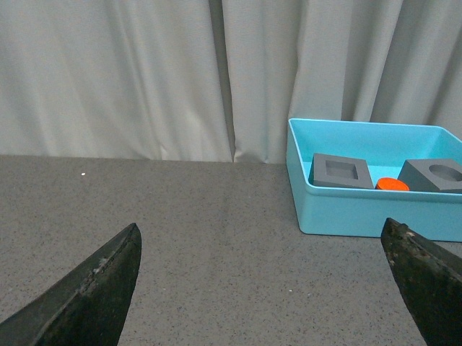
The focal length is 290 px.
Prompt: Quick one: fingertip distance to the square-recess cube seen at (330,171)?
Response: 417 millimetres

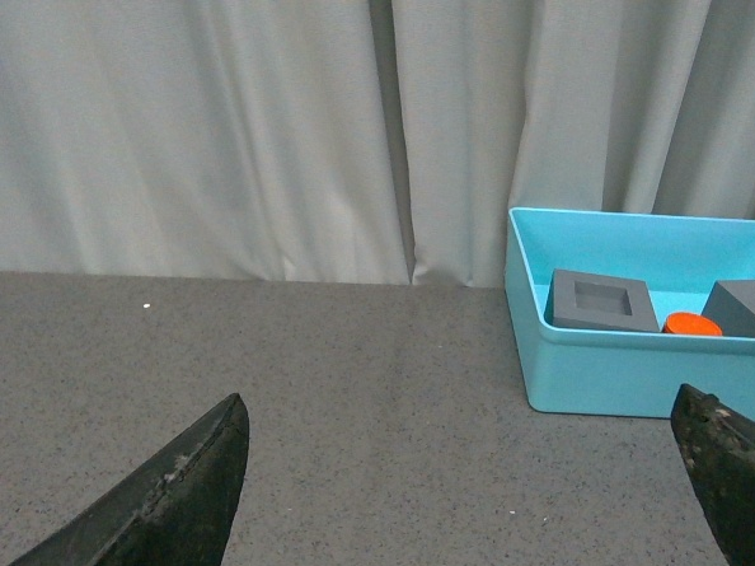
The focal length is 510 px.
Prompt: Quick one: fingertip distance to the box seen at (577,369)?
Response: 354 millimetres

